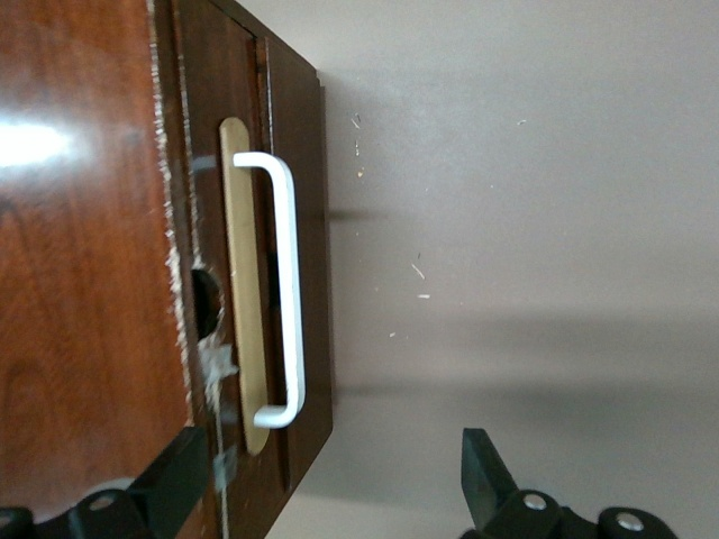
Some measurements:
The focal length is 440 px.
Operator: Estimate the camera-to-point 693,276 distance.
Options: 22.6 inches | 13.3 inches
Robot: 13.3 inches
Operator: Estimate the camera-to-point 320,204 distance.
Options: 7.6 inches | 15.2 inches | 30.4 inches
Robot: 15.2 inches
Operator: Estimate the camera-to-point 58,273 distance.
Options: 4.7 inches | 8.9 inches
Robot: 8.9 inches
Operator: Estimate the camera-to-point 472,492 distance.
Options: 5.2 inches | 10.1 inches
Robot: 5.2 inches
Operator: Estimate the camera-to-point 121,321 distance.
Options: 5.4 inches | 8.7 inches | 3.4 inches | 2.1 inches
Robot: 8.7 inches
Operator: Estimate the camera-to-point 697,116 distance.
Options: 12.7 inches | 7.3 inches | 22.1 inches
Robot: 12.7 inches
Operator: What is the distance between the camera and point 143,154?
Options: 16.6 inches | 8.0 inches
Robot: 8.0 inches
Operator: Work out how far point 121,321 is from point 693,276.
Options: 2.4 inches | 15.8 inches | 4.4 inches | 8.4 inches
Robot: 15.8 inches
